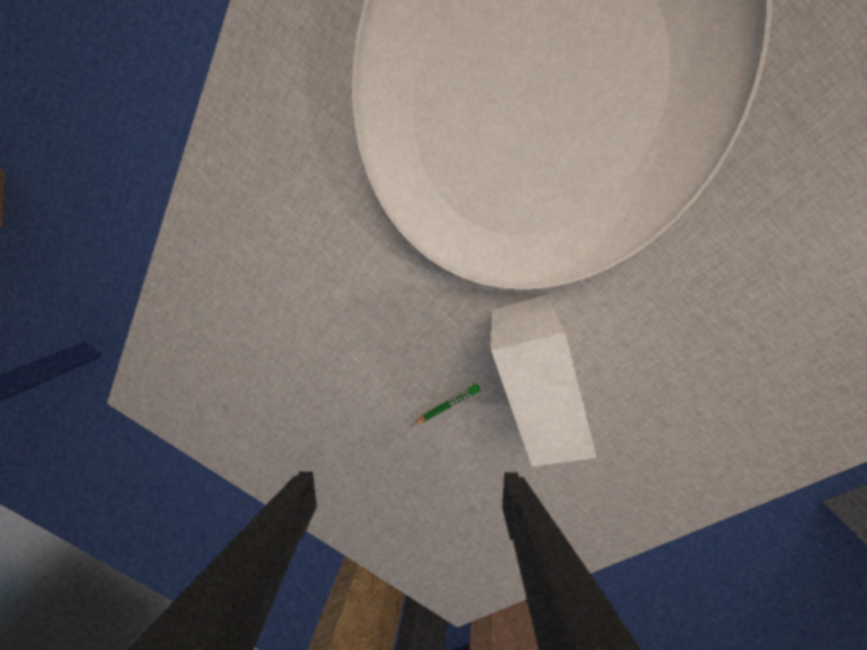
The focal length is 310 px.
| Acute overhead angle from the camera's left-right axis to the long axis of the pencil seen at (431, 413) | 40 deg |
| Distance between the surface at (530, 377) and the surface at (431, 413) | 143 mm |
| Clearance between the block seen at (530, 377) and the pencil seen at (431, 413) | 34 mm |
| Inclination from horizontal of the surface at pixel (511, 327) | 90 deg |
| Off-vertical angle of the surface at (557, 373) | 90 deg |
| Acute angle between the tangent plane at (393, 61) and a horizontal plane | 21 deg |
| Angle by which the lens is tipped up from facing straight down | 26 deg |
